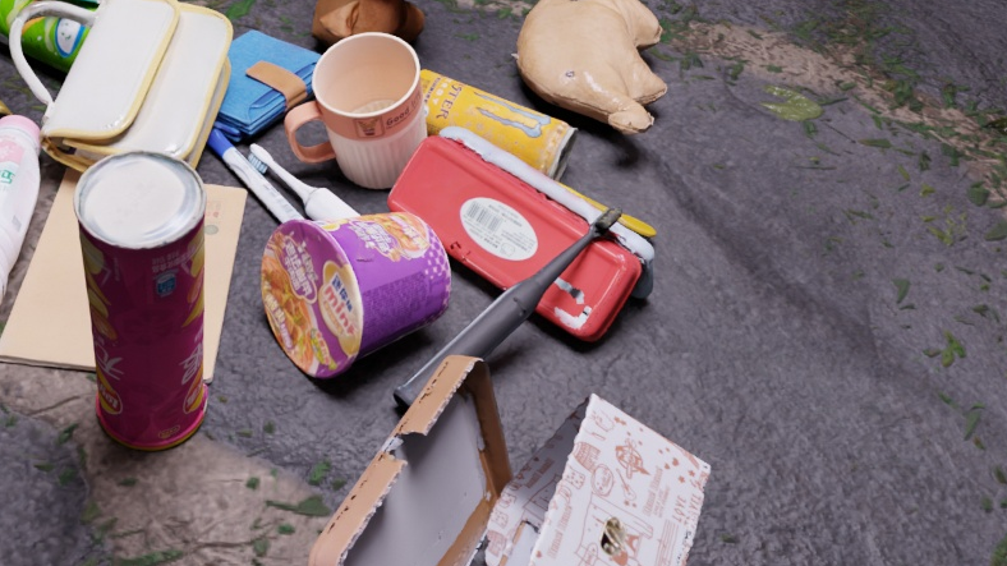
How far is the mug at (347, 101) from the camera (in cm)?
94.4
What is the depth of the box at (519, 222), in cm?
91.3
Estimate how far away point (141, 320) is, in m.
0.652
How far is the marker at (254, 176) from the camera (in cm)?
94.7
